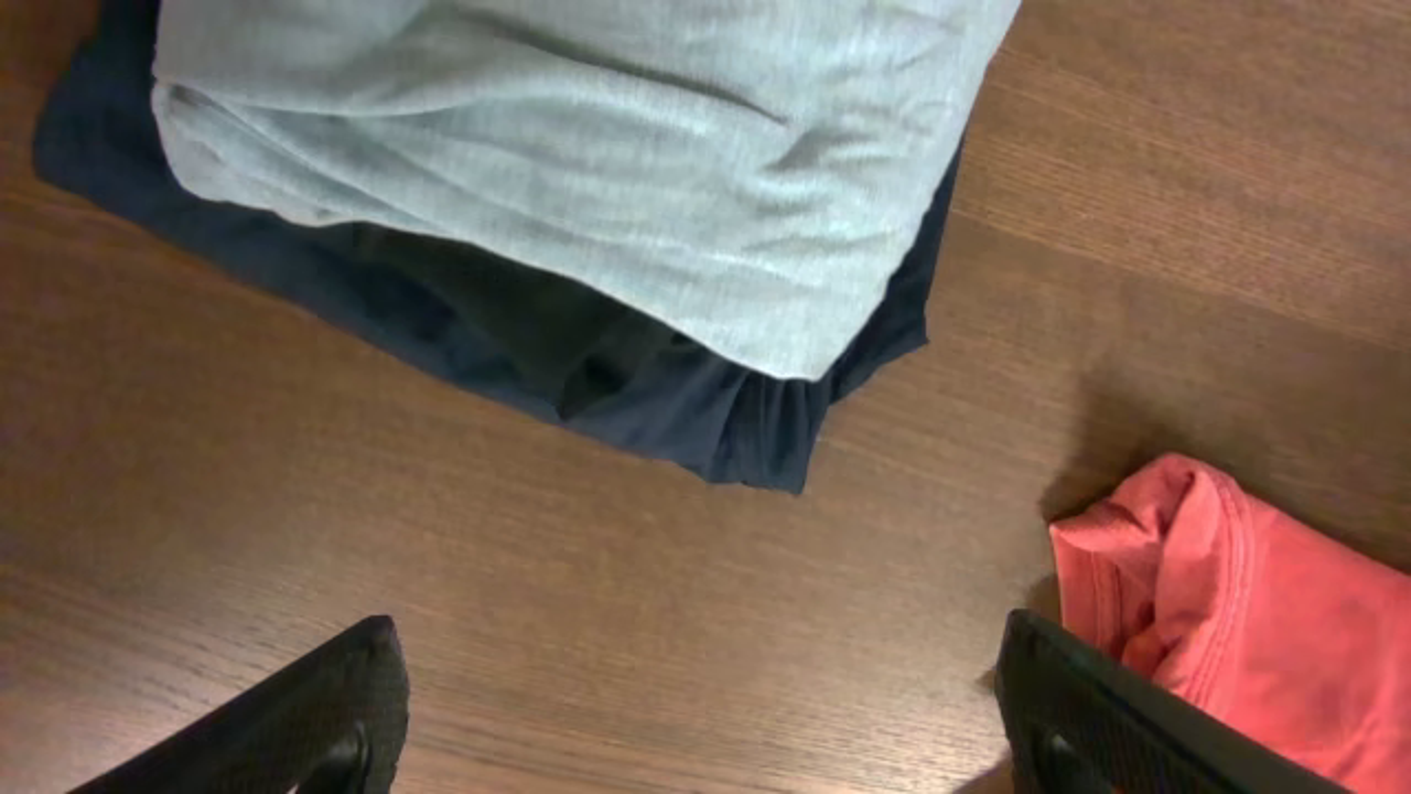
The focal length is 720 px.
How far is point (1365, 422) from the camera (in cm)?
30.4
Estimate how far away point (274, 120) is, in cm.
17.5
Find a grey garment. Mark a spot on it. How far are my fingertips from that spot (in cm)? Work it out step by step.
Where the fingertips would meet: at (700, 652), depth ≈ 9.5 cm
Grey garment: at (688, 151), depth ≈ 18.4 cm
Forward = object depth - fingertip depth = 18.4 - 9.5 = 8.9 cm
Right of the fingertips ≈ -0.4 cm
Down from the fingertips ≈ -9.7 cm
Straight-line distance = √(forward² + right² + down²) = √(8.9² + (-0.4)² + (-9.7)²) = 13.2 cm
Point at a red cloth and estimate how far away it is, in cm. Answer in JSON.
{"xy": [1231, 605], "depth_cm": 25.8}
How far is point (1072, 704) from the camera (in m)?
0.08
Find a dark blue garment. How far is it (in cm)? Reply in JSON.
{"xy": [708, 415], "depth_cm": 25.1}
